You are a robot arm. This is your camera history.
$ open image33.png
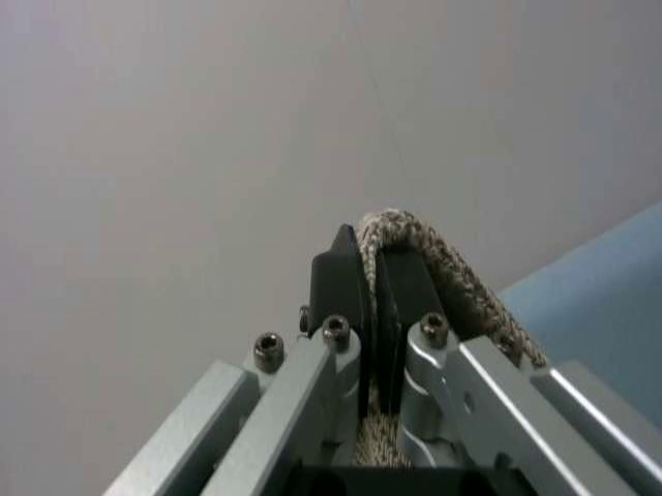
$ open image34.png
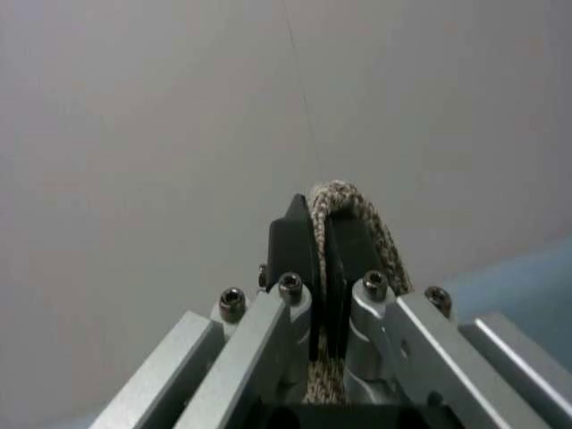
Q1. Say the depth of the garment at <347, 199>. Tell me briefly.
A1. It's 0.128 m away.

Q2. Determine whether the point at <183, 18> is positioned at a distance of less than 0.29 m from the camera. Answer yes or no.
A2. No.

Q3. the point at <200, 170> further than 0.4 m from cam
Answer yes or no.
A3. Yes.

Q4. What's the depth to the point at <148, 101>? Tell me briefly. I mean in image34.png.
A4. It's about 0.698 m away.

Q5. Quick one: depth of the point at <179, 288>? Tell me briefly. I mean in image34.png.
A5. It's 0.717 m away.

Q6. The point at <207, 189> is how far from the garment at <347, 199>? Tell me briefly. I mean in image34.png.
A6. ~0.620 m

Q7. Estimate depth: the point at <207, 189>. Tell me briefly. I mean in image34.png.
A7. 0.709 m.

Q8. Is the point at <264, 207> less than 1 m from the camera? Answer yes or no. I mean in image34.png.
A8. Yes.

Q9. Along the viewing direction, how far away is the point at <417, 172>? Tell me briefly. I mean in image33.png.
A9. I'd estimate 0.659 m.

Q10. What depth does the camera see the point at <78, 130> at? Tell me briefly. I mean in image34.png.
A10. About 0.703 m from the camera.

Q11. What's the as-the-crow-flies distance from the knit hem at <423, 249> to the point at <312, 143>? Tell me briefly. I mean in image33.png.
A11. Close to 0.563 m.

